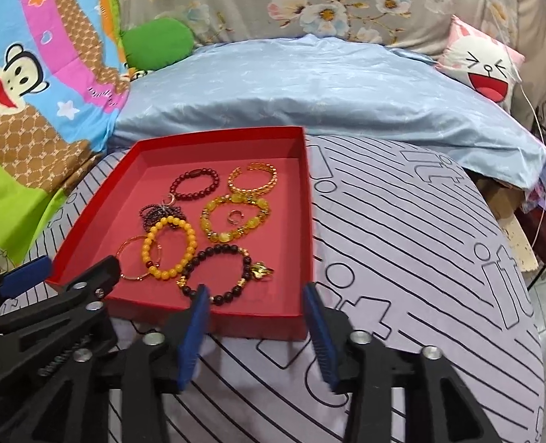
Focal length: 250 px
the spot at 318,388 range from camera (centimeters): 14.5
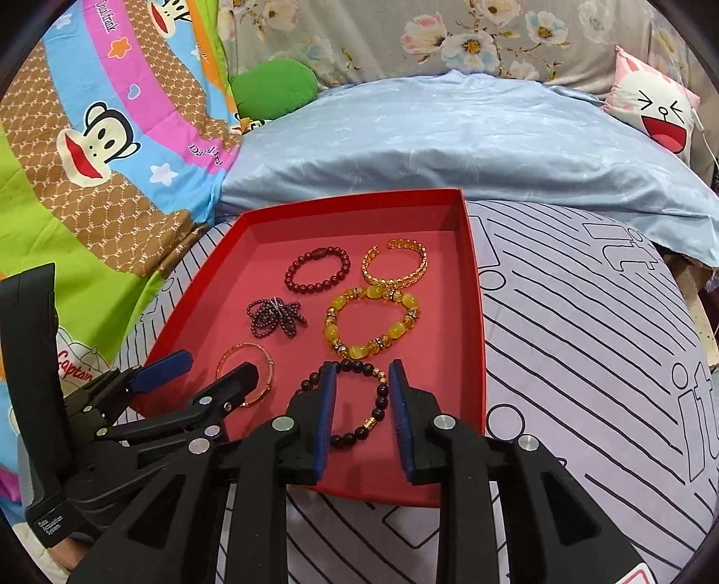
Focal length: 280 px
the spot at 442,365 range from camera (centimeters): 17.6
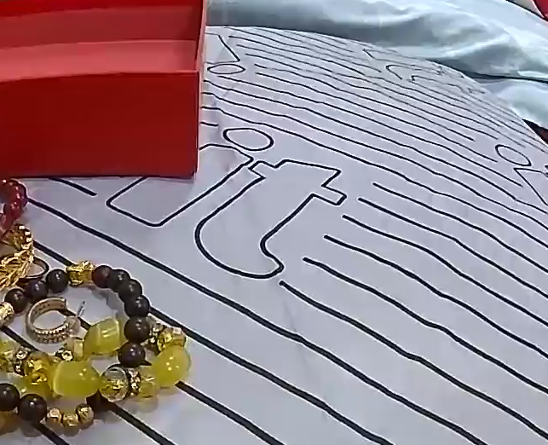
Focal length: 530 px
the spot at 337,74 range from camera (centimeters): 39.4
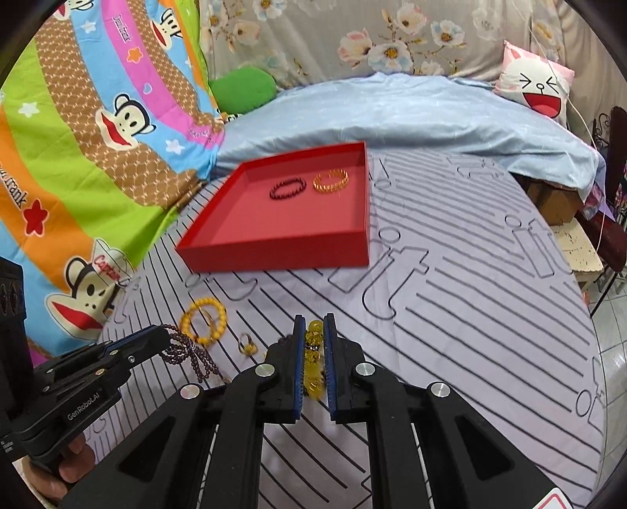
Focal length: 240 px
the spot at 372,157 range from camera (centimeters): 41.9
